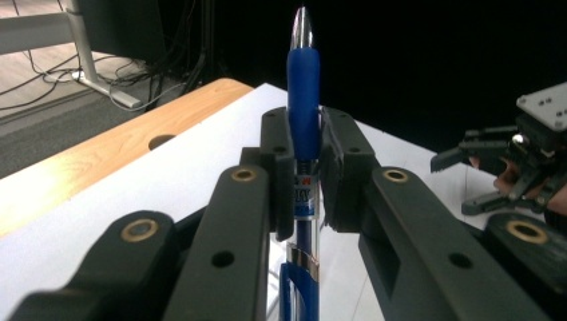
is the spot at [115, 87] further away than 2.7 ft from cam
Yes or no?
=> yes
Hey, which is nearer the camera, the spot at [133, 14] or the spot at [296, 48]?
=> the spot at [296, 48]
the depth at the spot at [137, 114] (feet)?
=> 4.9 ft
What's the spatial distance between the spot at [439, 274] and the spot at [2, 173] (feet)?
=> 4.9 ft
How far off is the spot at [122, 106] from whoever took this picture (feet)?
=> 5.0 ft
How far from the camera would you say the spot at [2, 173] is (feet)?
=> 3.5 ft
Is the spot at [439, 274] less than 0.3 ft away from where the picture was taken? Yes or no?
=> yes
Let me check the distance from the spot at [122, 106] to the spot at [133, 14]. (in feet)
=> 1.5 ft
